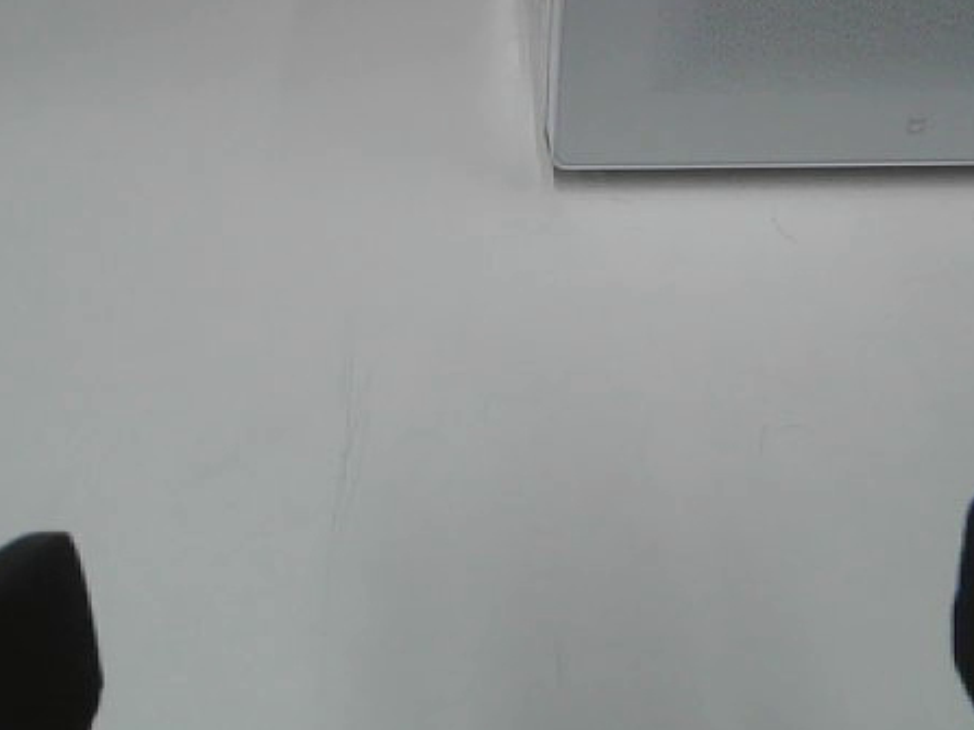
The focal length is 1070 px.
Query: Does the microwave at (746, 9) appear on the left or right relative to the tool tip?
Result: right
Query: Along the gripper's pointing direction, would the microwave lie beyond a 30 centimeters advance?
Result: Yes.
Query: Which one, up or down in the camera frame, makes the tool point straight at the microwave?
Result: up
